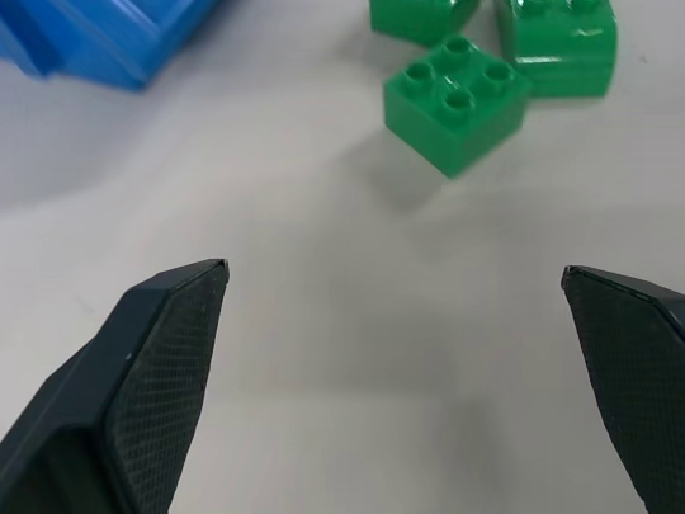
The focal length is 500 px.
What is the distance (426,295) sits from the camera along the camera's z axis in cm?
13.3

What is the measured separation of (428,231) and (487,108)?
4.0 centimetres

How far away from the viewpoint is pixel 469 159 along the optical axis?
15.2cm

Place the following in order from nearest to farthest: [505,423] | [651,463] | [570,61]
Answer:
[651,463] < [505,423] < [570,61]

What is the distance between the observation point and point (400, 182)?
0.16 m

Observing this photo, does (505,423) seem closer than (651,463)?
No

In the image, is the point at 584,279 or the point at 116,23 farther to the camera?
the point at 116,23

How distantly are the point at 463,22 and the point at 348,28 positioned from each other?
45 mm

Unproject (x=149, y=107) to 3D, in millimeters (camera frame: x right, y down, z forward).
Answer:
(-73, -57, 190)

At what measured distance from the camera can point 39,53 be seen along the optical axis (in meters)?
0.18

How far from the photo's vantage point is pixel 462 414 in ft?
0.37

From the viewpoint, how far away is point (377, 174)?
159mm

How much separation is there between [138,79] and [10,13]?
4.7 centimetres

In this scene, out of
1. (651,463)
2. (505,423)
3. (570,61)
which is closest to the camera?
(651,463)

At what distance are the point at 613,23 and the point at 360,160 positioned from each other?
91 mm

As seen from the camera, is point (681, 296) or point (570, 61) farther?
point (570, 61)

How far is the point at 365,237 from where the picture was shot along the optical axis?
147 millimetres

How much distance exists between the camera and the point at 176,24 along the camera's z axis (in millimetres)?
175

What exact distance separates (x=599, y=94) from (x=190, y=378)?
15.4cm

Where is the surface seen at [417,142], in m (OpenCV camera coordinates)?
(0.024, -0.036, 0.158)

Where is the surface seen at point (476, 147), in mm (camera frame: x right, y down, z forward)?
(41, -33, 150)

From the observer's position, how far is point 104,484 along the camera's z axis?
0.201 ft
